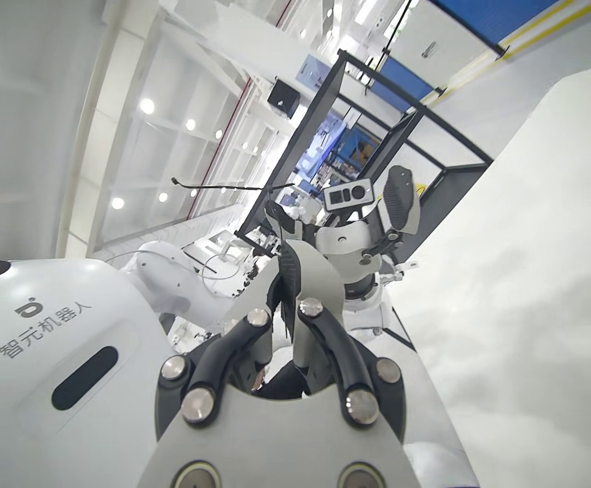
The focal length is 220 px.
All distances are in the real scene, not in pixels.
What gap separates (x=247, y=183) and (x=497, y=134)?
482.6 cm

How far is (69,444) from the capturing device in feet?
0.546

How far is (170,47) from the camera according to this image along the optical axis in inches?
96.25

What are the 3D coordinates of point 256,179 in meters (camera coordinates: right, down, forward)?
(-0.761, -1.484, 5.399)

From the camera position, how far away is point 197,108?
3479 millimetres

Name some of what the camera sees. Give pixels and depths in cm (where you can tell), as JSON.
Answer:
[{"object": "tie", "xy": [217, 186]}, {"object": "arm shell", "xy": [83, 323], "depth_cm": 21.7}]

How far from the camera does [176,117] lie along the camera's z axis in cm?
321.5

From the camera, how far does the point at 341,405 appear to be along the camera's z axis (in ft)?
0.191

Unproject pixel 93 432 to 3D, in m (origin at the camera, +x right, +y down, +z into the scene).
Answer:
(-0.172, 0.170, 0.183)

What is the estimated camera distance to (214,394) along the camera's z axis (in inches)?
2.36

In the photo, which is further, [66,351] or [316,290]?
[66,351]

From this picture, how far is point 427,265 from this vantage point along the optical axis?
0.465 meters

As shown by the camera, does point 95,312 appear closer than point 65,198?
Yes

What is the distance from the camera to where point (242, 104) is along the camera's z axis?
4.123m

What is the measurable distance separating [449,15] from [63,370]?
3.657m

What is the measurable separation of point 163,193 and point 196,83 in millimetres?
1898

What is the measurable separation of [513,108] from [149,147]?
12.996ft

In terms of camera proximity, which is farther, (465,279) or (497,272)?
(465,279)
